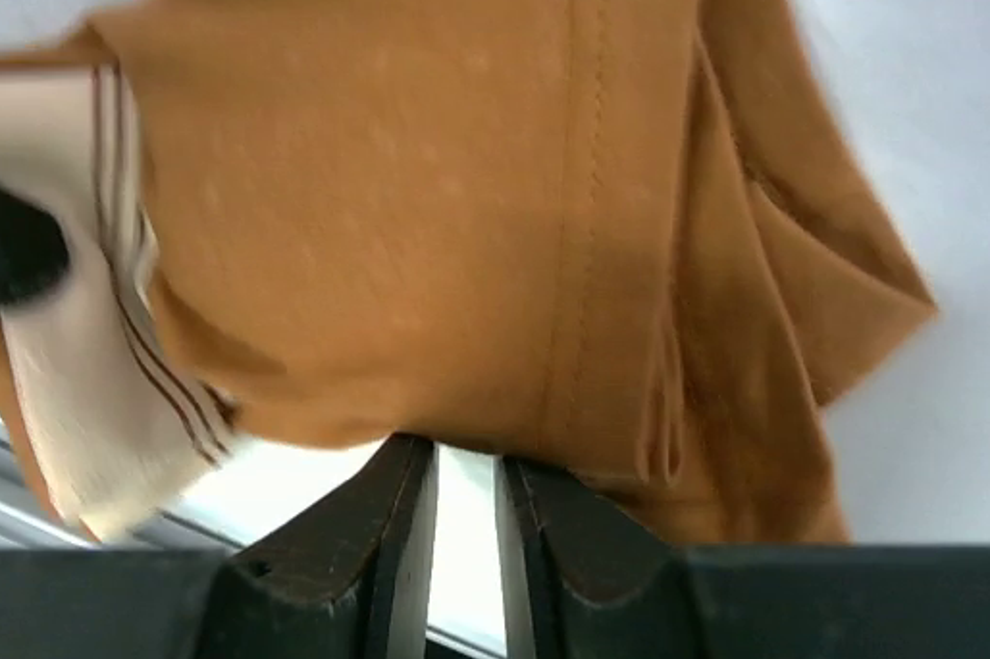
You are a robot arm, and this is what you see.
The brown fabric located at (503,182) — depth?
111 mm.

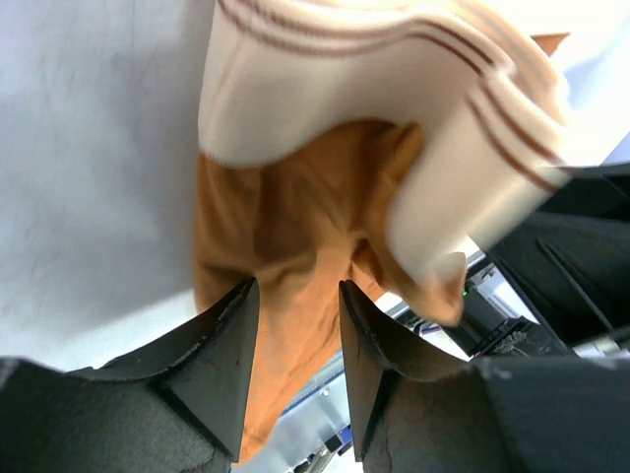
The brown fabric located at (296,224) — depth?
135 mm.

